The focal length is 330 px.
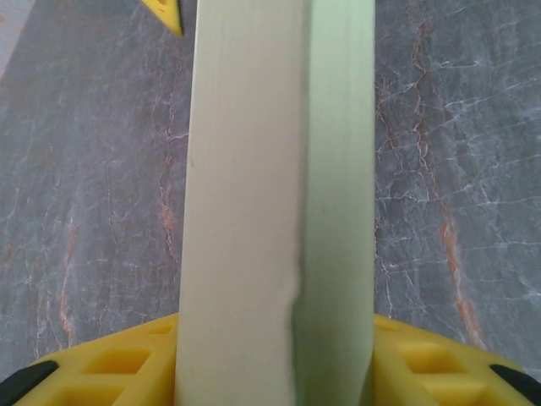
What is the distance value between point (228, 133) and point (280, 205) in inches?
0.76

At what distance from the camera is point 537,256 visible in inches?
5.23

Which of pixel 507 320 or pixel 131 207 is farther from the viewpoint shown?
pixel 131 207

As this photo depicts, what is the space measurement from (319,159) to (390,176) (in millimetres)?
117

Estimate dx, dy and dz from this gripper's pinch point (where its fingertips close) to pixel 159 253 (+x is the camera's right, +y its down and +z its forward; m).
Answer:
(-0.073, -0.002, 0.128)

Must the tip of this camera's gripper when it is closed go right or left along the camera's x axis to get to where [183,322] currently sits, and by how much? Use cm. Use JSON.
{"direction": "left", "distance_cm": 1.8}

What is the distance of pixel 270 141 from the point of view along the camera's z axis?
0.064 meters

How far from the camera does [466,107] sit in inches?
6.31

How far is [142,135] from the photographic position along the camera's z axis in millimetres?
261

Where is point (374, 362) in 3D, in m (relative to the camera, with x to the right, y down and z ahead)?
(0.021, 0.031, 0.065)

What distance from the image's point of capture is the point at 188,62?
26.1cm

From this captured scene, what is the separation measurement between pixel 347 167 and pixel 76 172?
0.943 ft

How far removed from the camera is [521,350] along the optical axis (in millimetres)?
128

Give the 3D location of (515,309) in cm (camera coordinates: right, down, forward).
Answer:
(9.9, 4.2, 13.2)

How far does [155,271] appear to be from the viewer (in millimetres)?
219

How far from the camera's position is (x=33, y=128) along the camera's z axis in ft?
1.124

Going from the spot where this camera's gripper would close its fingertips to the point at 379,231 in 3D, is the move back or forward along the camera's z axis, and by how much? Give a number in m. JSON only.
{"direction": "forward", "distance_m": 0.070}

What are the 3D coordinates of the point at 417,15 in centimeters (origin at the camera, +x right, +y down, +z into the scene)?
(8.4, -10.5, 18.4)

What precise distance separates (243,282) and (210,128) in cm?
3.3

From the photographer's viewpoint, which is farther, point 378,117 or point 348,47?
point 378,117

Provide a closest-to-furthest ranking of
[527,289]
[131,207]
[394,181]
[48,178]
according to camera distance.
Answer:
[527,289]
[394,181]
[131,207]
[48,178]

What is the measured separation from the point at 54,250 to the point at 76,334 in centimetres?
7.7

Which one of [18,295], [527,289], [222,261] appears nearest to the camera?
[222,261]

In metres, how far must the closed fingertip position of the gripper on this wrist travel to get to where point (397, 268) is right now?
0.086

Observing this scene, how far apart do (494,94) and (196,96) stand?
0.497 ft

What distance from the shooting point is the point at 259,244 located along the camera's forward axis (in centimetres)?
6.2
